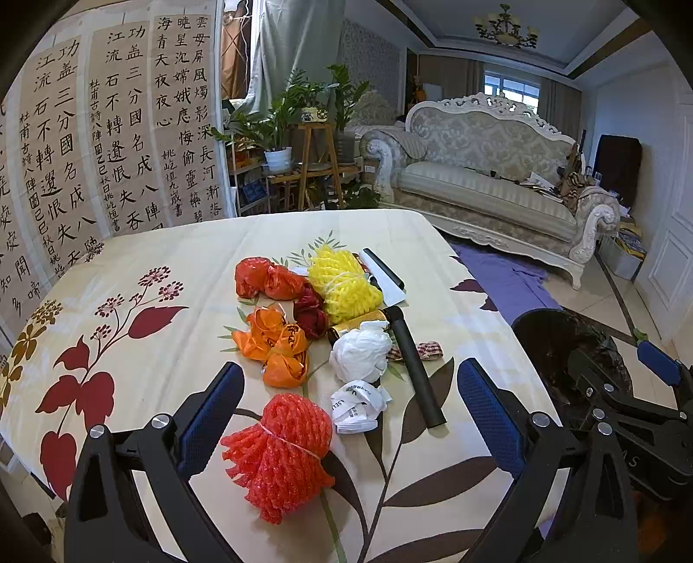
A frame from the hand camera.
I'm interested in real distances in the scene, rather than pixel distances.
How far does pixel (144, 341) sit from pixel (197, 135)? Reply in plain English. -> It comes to 41.7 inches.
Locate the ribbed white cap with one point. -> I can't tell, because I don't see any ribbed white cap.
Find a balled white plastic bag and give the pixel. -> (361, 353)
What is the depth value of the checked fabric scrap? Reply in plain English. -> It's about 8.5 inches away.
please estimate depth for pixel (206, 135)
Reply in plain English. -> Pixel (206, 135) sits about 35.3 inches away.
